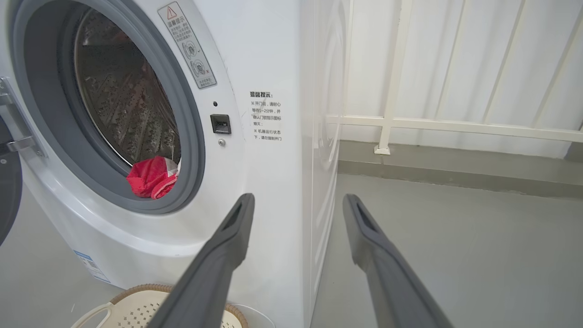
Input: What's the distance from my viewpoint to pixel 290,140?
Output: Approx. 21.9 cm
Input: Tell me the distance between the camera and pixel 69,236.
Output: Approx. 50.1 cm
Input: What is the depth separation between pixel 537,252 and pixel 472,134, the farther of the two?
Output: Approx. 45.0 cm
Input: I need to know: is pixel 69,160 nearer the camera than pixel 148,298 is? Return a boolean.
Output: True
Input: Find the distance between pixel 296,136 and the camera.
Output: Approx. 21.6 cm
